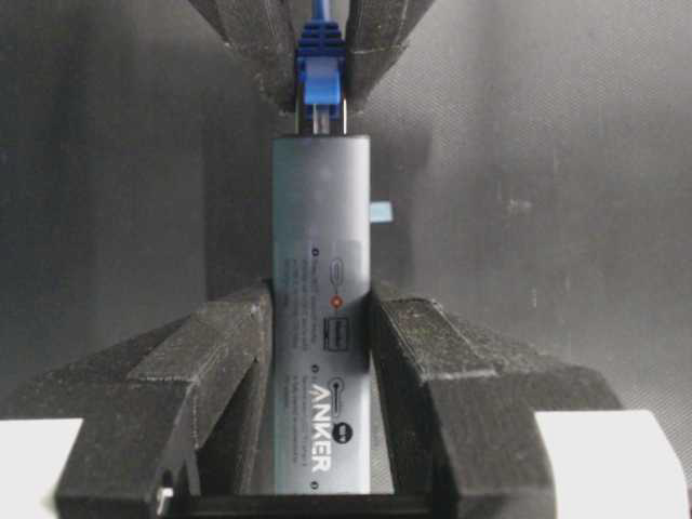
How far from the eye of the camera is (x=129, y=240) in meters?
0.16

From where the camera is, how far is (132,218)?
0.16 metres

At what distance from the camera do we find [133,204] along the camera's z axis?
0.16 m
